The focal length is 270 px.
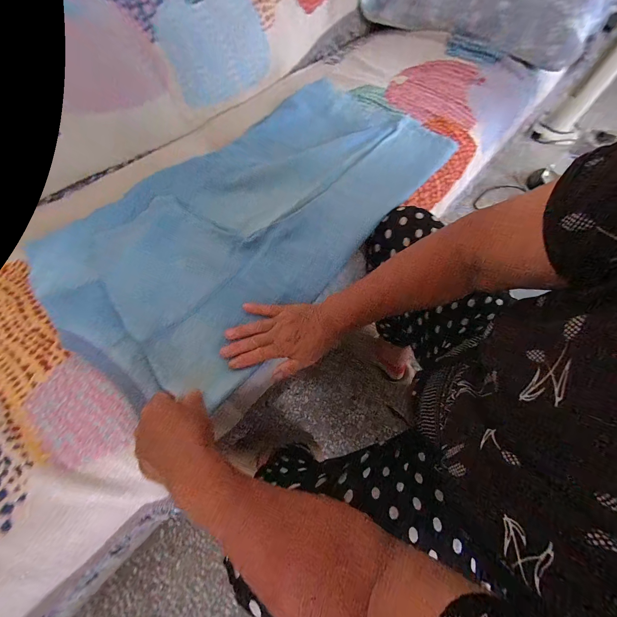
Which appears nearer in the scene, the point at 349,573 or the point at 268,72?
the point at 349,573

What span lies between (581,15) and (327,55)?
2.264 ft

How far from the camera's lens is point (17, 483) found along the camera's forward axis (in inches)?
11.80

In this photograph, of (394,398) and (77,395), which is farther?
(394,398)

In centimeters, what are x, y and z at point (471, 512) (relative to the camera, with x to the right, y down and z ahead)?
(19.5, 24.3, 32.3)

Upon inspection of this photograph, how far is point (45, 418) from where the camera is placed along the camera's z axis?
0.329m

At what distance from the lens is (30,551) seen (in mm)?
290

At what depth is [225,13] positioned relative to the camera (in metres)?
0.651

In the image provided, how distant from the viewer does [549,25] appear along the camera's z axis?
71.5cm

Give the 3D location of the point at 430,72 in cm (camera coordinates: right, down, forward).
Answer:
(33.4, -64.6, 73.8)

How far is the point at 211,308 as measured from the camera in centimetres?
40.9

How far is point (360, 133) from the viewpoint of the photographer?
1.990ft

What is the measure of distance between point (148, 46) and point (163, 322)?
639mm

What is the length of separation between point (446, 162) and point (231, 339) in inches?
23.45

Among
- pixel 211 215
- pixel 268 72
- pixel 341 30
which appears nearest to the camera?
pixel 211 215

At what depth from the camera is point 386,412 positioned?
762 mm

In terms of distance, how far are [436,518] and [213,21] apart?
105.6 cm

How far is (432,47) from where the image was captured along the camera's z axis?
818 millimetres

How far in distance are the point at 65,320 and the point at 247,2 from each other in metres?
0.842

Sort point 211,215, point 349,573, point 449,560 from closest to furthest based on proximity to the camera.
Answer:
point 349,573, point 449,560, point 211,215

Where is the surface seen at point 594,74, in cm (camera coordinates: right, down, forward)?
(120.4, -98.9, 114.0)

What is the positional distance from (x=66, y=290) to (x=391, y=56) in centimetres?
109.9

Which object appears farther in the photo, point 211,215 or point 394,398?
point 394,398
